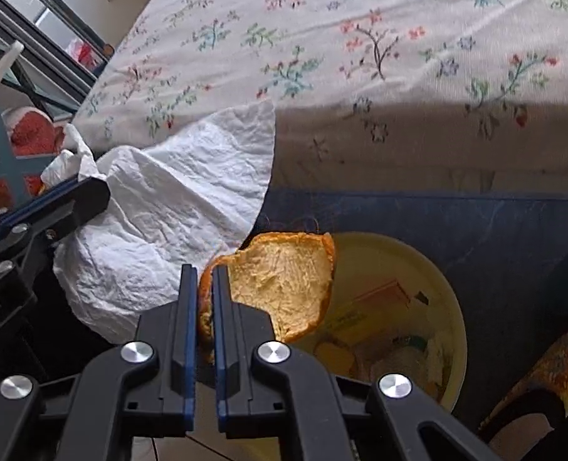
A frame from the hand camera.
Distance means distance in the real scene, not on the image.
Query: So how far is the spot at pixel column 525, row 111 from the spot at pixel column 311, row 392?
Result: 13.6 centimeters
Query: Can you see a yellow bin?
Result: yes
